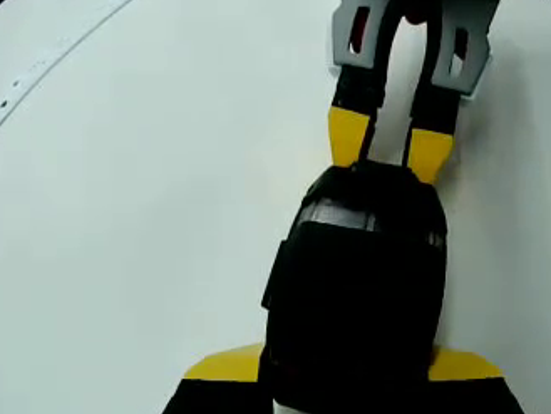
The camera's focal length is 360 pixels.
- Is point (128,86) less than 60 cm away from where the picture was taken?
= yes
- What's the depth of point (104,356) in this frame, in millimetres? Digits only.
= 161
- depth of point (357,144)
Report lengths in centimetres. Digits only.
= 17
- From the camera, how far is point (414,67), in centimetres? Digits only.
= 25
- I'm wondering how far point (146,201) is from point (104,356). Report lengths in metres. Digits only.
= 0.09
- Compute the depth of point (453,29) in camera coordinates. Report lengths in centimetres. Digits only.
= 15
